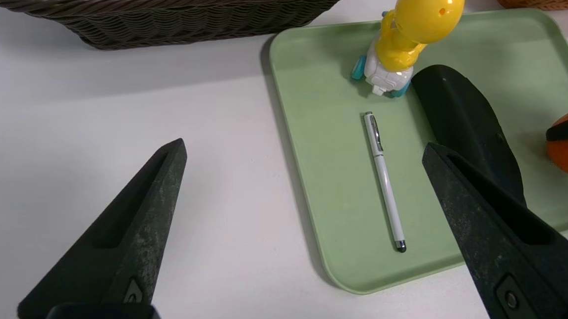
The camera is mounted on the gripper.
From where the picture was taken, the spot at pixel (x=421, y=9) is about 24.9 cm away.
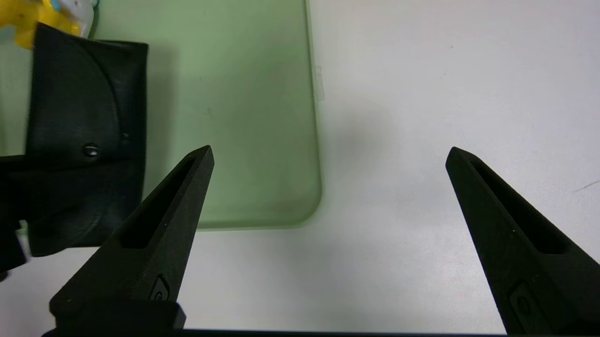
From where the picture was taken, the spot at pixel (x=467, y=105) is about 24.2 cm away.
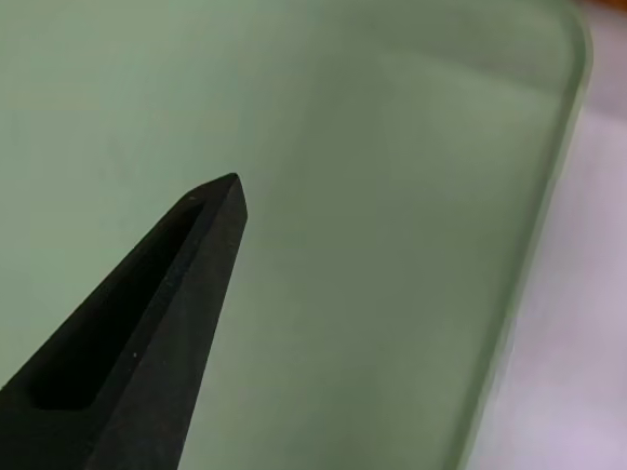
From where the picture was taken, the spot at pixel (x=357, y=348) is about 25.7 cm away.
